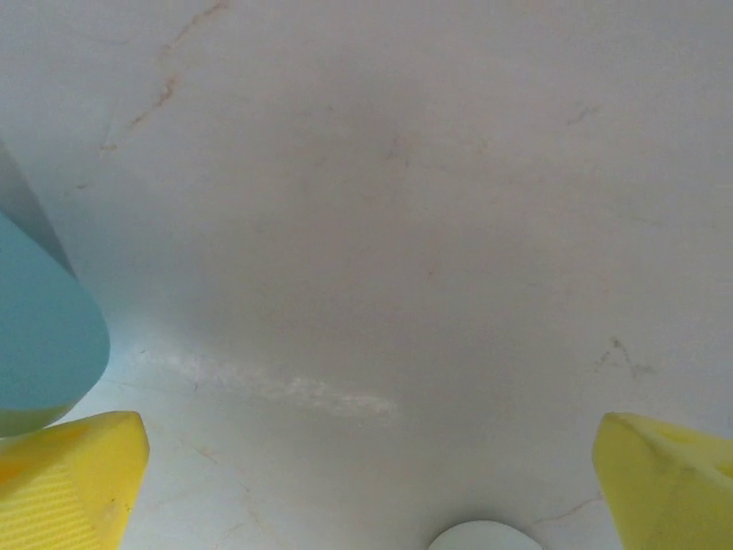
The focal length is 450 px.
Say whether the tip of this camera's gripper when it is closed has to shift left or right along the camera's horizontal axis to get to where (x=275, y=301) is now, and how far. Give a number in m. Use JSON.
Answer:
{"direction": "left", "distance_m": 0.024}

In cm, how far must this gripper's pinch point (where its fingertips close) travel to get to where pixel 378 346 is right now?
3.0

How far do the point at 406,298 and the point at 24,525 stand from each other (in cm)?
8.4

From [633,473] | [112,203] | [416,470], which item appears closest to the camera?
[633,473]

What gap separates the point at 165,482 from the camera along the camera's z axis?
0.13 m

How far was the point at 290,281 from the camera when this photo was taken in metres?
0.11

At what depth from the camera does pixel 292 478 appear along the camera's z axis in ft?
0.43

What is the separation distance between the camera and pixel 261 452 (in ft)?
0.42

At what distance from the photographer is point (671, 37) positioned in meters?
0.10

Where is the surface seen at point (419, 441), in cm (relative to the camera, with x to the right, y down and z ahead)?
(1.6, 4.8, 12.9)

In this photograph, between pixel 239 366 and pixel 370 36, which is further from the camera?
pixel 239 366

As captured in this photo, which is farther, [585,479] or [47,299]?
[585,479]

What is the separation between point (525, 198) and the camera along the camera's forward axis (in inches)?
4.28

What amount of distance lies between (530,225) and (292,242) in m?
0.06

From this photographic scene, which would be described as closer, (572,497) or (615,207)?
(615,207)

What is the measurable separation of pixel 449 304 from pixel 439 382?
23 mm

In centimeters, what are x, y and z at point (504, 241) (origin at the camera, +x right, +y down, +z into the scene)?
(3.5, -0.8, 11.2)

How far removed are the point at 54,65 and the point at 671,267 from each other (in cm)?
15.5

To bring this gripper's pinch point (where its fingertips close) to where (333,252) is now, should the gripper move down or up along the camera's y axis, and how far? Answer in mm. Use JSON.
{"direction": "up", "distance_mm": 39}

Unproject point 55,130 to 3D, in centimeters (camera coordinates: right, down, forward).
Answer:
(-7.1, -3.3, 10.2)

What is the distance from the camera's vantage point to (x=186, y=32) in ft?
0.32

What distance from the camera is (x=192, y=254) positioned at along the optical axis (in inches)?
4.39

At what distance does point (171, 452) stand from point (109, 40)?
107 mm

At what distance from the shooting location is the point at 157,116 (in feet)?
0.33

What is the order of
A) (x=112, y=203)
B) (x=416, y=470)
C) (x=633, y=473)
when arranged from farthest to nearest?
(x=416, y=470) → (x=112, y=203) → (x=633, y=473)

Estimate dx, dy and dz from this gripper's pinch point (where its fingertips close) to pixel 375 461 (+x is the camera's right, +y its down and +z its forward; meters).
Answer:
(0.002, 0.021, 0.037)

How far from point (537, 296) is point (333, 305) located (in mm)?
53
